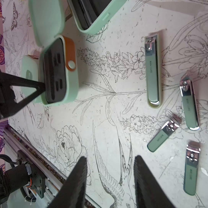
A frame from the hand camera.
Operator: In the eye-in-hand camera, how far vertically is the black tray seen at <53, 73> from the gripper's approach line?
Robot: up 0.8 cm
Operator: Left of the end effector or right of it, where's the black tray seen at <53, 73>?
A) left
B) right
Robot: A)
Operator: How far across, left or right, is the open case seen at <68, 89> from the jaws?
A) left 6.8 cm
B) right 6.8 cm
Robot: A)
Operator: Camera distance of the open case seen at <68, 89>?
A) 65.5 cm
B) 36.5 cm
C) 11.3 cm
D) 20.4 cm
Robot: D)
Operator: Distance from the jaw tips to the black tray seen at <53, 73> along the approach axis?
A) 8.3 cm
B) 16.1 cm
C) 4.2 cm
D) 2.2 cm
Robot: B)
